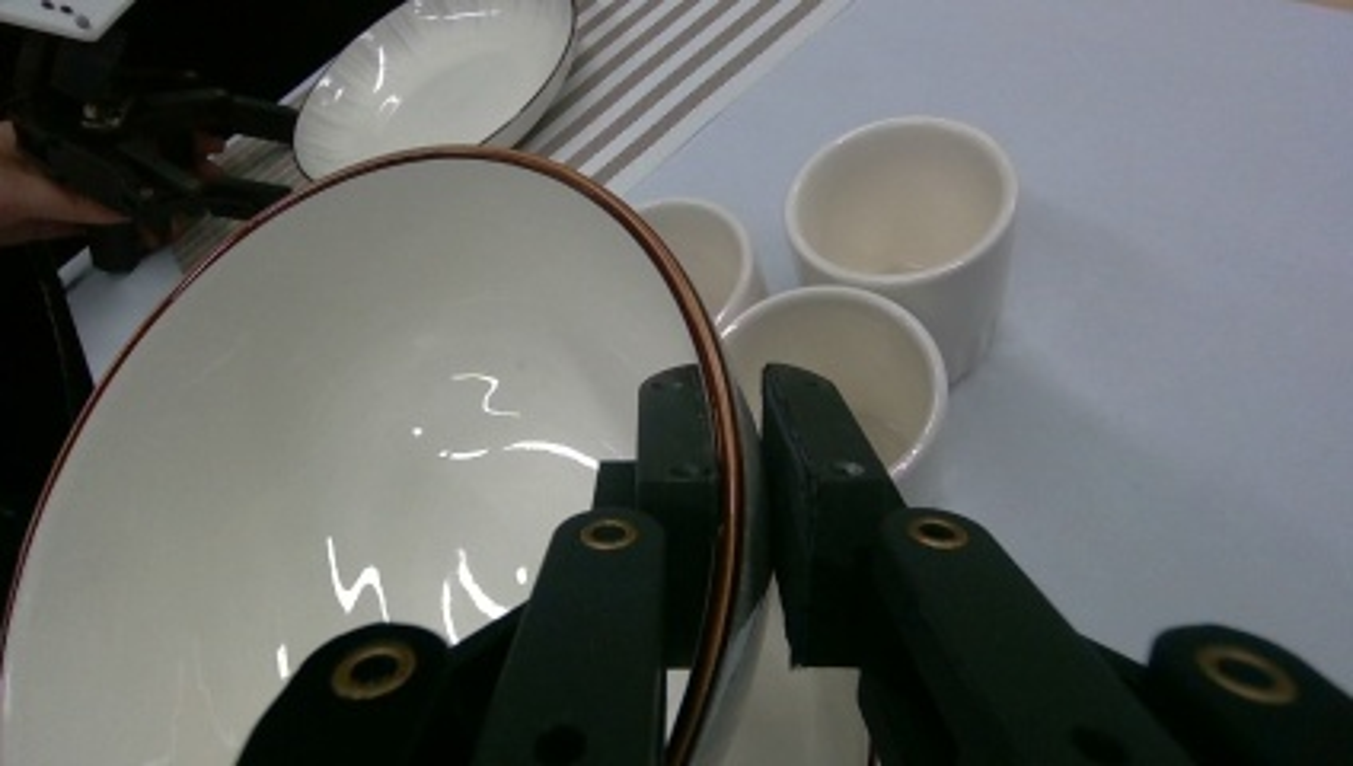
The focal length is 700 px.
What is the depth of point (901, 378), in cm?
18.7
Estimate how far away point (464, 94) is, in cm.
41.8
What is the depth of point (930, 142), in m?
0.21
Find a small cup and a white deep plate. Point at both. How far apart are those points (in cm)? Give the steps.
Small cup: at (898, 202), depth ≈ 22.9 cm
White deep plate: at (448, 75), depth ≈ 43.4 cm
Difference across the image ≈ 25.4 cm
Depth difference = 43.4 - 22.9 = 20.5 cm
Straight-line distance = sqrt(difference across the image^2 + depth difference^2) = sqrt(25.4^2 + 20.5^2) = 32.6 cm
